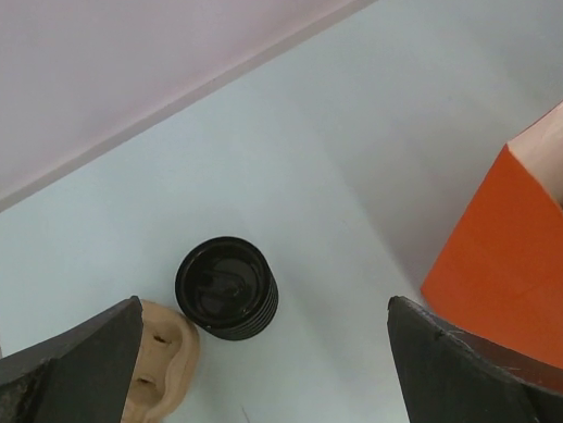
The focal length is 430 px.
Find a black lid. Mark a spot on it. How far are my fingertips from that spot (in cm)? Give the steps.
Where the fingertips would meet: pixel (262, 309), depth ≈ 14.9 cm
Black lid: pixel (226, 293), depth ≈ 40.1 cm
Forward = object depth - fingertip depth = 40.1 - 14.9 = 25.2 cm
Right of the fingertips ≈ -3.7 cm
Down from the fingertips ≈ 1.4 cm
Total distance = √(forward² + right² + down²) = √(25.2² + (-3.7)² + 1.4²) = 25.5 cm
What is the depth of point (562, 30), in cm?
48.2
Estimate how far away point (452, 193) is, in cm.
44.7
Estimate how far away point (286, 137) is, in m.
0.510
